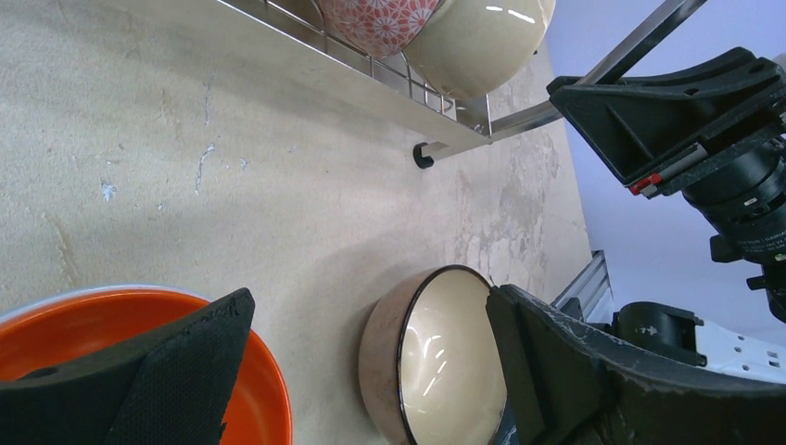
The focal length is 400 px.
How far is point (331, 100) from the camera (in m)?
0.292
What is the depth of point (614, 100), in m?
0.251
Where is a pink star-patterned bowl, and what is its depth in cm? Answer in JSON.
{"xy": [380, 23], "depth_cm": 22.2}
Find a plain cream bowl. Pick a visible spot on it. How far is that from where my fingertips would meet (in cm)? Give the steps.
Where the fingertips would meet: at (378, 293), depth ≈ 14.8 cm
Plain cream bowl: at (478, 39), depth ≈ 23.9 cm
Ahead = object depth − fingertip depth = 23.9 − 14.8 = 9.1 cm
Right of the fingertips ≈ 5.6 cm
Down from the fingertips ≈ -13.7 cm
Distance = √(ahead² + right² + down²) = √(9.1² + 5.6² + (-13.7)²) = 17.4 cm
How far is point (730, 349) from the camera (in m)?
0.407
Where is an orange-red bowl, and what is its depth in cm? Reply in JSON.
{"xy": [74, 324], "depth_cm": 11.7}
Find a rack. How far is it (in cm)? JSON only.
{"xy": [367, 79], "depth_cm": 22.6}
